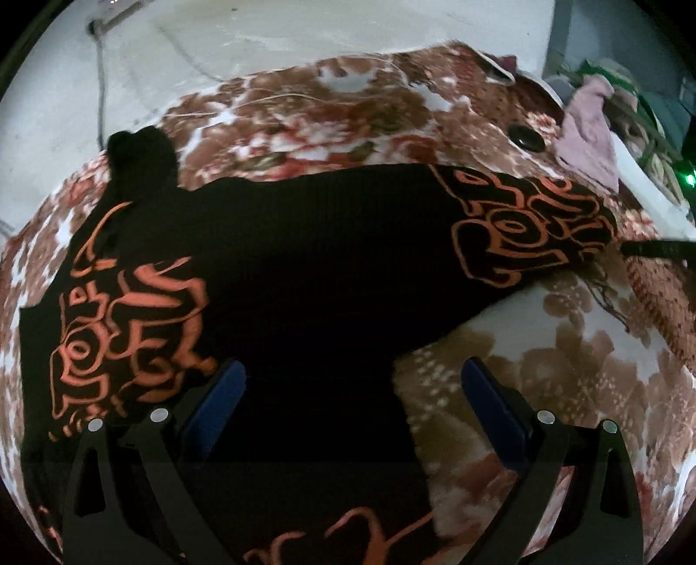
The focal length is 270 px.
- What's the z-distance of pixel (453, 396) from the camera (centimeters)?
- 18.5 cm
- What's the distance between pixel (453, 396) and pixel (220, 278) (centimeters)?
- 22.3 cm
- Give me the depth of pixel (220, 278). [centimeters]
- 22.4 cm
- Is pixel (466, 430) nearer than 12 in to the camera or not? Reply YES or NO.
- YES
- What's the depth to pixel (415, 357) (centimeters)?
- 20.5 cm
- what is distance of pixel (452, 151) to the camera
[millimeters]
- 363 mm
